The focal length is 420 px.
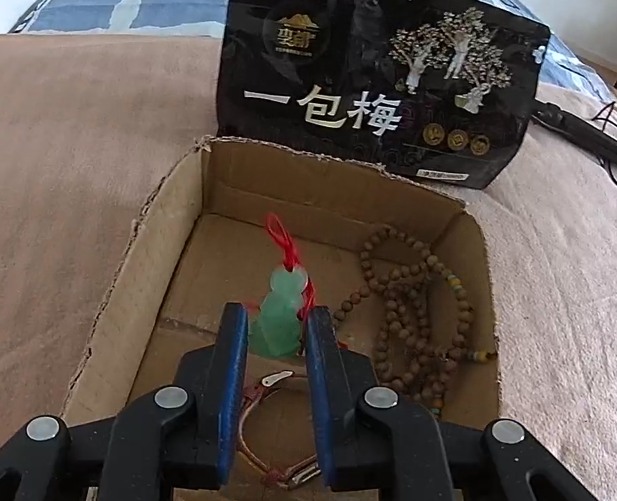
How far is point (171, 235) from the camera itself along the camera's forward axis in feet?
0.71

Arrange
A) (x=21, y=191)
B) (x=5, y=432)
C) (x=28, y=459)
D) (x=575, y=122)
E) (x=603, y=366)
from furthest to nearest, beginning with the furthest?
(x=575, y=122)
(x=603, y=366)
(x=21, y=191)
(x=5, y=432)
(x=28, y=459)

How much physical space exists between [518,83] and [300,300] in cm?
25.9

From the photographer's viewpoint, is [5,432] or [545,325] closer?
[5,432]

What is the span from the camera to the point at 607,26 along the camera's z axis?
1480mm

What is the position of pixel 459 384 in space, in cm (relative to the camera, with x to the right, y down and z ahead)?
(7.8, 7.0, 19.8)

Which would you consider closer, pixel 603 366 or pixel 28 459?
pixel 28 459

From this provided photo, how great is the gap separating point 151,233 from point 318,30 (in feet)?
0.54

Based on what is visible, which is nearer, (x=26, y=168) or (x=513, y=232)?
(x=26, y=168)

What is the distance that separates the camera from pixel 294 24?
0.24 metres

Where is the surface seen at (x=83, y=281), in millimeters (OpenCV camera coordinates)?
(-131, 21, 221)

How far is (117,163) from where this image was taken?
27.3 cm

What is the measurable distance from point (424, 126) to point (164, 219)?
0.645ft

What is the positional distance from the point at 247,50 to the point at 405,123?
0.405ft

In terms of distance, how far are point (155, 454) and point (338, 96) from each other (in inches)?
9.93

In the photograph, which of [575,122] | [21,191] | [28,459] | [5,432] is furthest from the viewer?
[575,122]

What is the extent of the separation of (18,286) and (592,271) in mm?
447

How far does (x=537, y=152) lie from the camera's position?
0.40 meters

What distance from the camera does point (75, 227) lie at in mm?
239

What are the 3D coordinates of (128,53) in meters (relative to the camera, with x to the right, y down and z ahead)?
(-0.172, -0.187, 0.343)

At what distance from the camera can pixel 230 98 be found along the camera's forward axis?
10.24 inches

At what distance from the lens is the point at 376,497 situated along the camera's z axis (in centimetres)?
18.8

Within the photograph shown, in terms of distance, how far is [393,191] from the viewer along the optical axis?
0.23 meters
